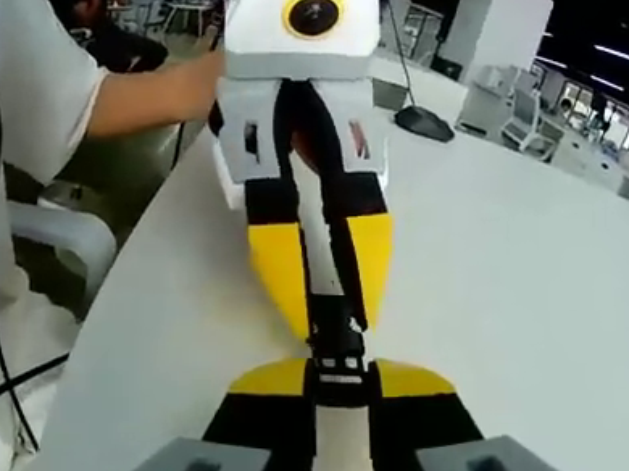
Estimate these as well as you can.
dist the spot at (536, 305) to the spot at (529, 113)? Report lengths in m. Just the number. 3.41
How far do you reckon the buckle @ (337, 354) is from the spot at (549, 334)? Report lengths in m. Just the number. 0.16
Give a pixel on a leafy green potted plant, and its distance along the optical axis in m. no leafy green potted plant in view
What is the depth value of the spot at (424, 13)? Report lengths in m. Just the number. 4.58
